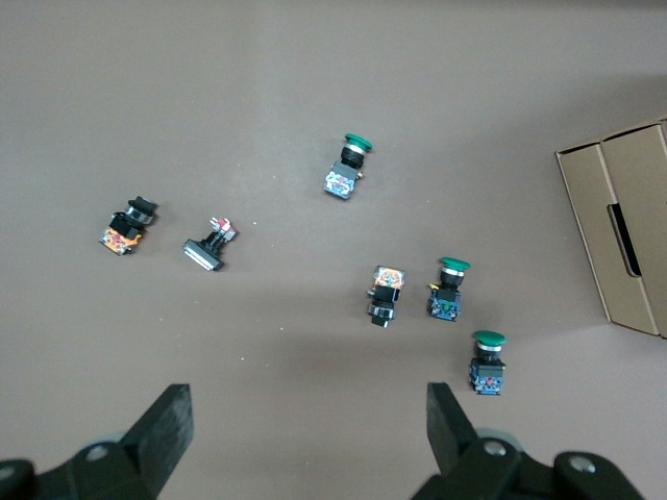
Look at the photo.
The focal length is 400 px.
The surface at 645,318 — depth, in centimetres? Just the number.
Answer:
46.1
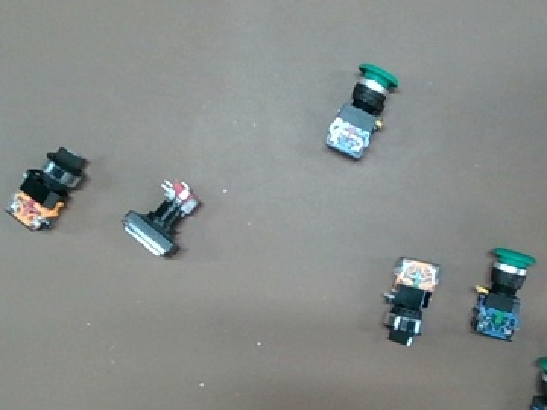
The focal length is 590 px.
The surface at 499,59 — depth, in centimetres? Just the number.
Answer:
52.2
